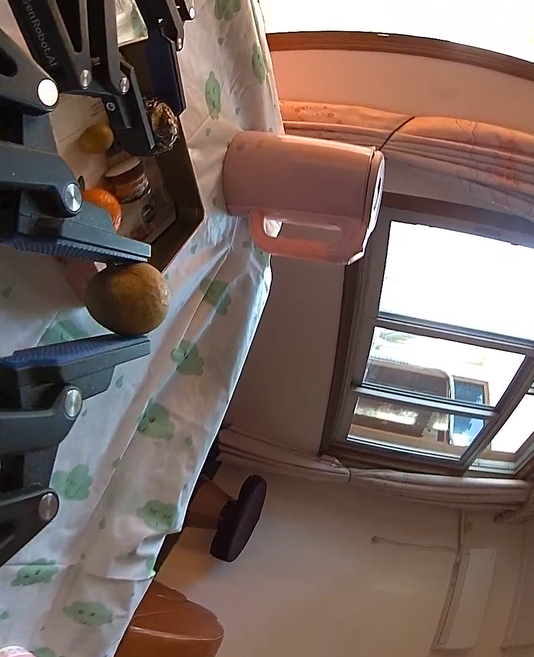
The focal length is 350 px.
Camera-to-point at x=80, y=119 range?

209 mm

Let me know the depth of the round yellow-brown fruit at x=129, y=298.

100 mm

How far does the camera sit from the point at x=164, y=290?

111 mm

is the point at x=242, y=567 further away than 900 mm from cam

Yes

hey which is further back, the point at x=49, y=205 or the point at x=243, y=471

The point at x=243, y=471

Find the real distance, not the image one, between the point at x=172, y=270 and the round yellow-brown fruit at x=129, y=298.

301 mm

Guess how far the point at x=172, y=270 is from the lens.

388 mm

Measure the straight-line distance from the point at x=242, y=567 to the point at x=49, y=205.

2542 mm

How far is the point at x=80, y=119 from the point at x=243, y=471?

2499 mm

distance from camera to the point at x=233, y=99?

424 mm

